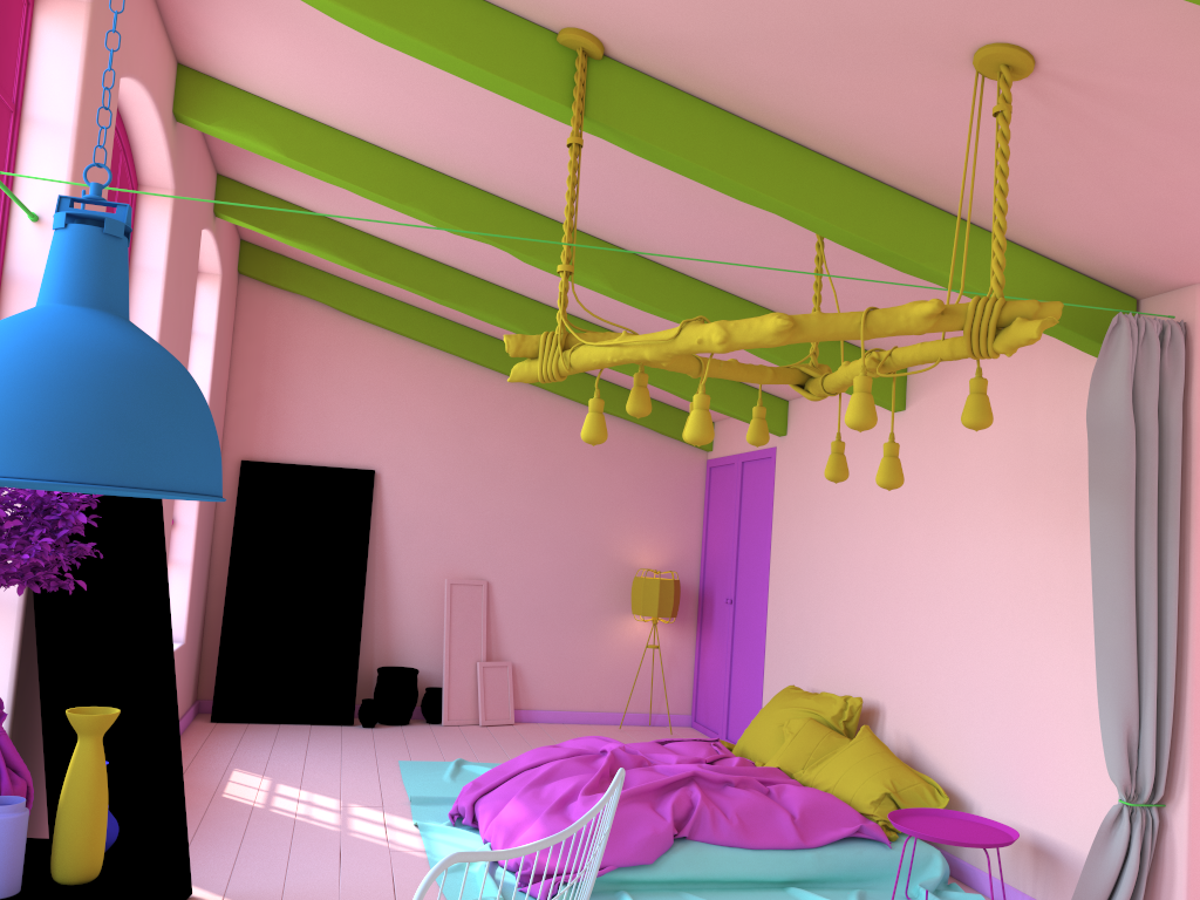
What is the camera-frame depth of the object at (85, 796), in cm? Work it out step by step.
Edge pixels: (94, 706), (74, 885)
Real size parallel to the image plane: about 41.8 cm
Apparent size = sqrt((94 - 74)^2 + (885 - 706)^2) = 180 px
Focal length: about 1040 px
Depth = focal length * real size / apparent size = 1040 * 41.8 / 180 = 241.5 cm
